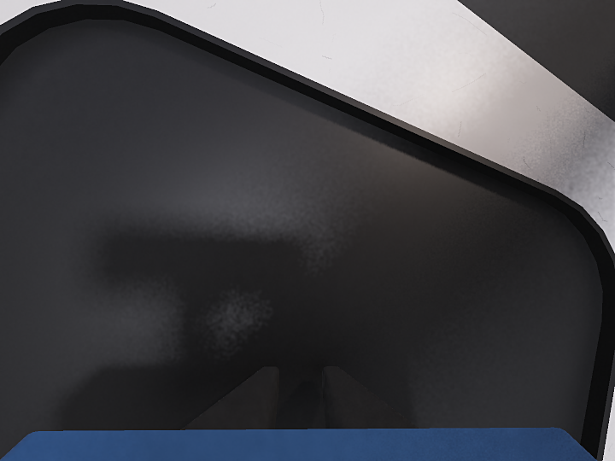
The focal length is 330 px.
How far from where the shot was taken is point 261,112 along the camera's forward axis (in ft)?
0.458

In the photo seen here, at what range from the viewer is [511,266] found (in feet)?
0.494

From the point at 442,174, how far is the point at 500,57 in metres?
0.076

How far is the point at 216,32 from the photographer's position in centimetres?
14.4

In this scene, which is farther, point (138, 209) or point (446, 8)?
point (446, 8)

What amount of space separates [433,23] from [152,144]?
0.146 m

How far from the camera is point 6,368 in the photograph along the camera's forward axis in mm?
112

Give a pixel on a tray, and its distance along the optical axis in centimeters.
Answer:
[270,246], 13.3 centimeters

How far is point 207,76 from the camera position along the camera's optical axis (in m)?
0.138

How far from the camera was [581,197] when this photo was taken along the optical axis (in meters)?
0.166

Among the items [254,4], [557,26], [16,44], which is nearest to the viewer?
[16,44]

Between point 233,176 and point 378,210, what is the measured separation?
2.47 inches

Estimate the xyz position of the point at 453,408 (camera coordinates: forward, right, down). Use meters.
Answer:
(0.137, 0.061, 0.074)

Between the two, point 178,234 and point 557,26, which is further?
point 557,26

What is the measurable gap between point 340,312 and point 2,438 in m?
0.121

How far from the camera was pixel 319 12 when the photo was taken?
154 mm

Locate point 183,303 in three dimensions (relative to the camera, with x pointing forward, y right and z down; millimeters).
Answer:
(124, -47, 27)

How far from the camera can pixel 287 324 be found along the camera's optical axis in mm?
130
